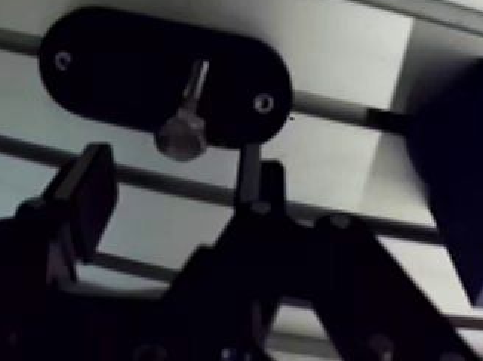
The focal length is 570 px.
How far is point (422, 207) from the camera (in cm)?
25.0
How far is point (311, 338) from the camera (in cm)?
27.8
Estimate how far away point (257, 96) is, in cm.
22.0
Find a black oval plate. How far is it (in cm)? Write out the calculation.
Position in the image: (119, 86)
Endpoints: (39, 50), (291, 104)
Size in the image = sqrt((291 - 39)**2 + (104 - 50)**2) = 258 px
True size ~ 10.4 cm
Depth = focal length * true size / size in the image = 570 * 10.4 / 258 = 23.0 cm
